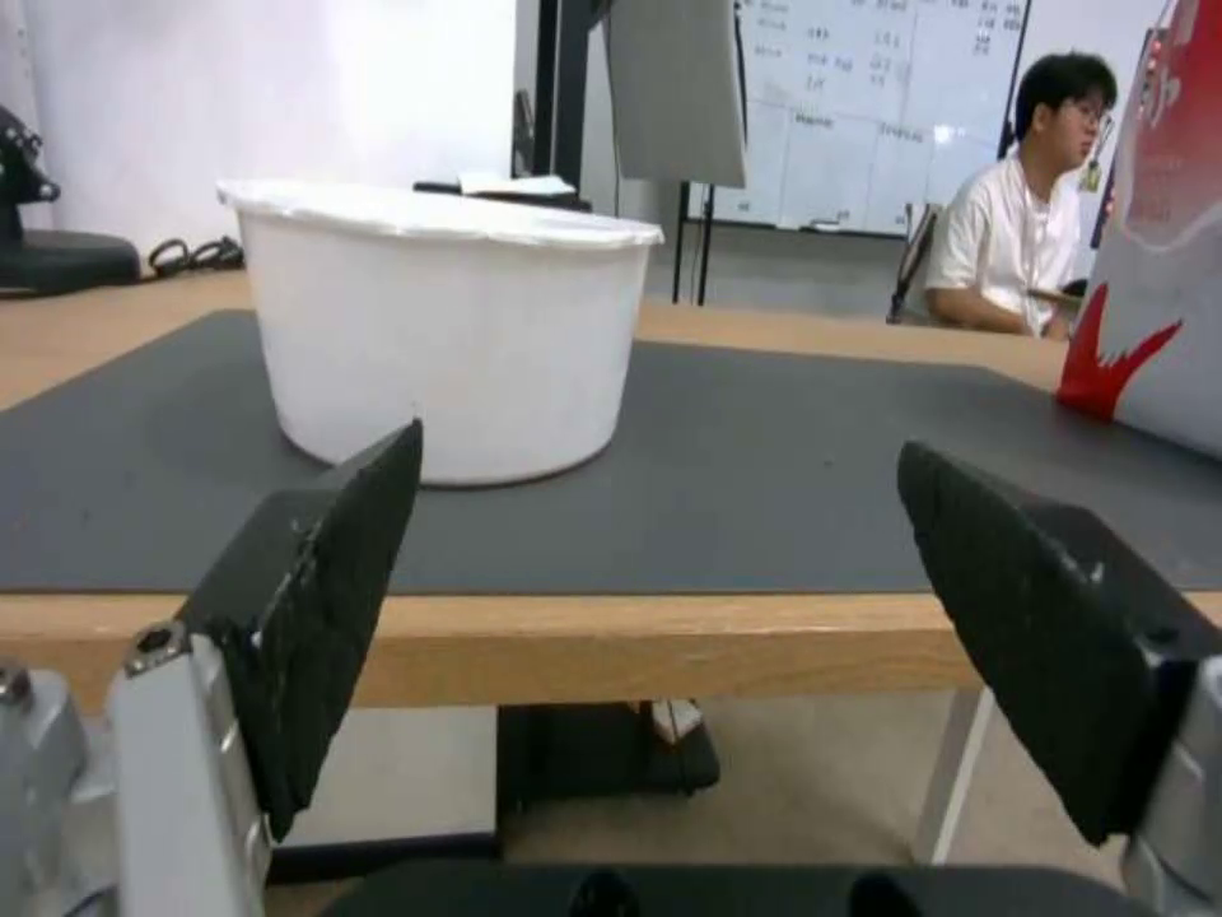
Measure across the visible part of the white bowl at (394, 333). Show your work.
Real span ~ 18.4 cm
Edge pixels: (255, 314), (627, 365)
Span in the image = sqrt((627 - 255)**2 + (365 - 314)**2) = 375 px
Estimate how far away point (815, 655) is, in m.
0.248
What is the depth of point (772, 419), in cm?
45.2
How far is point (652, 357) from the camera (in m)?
0.572
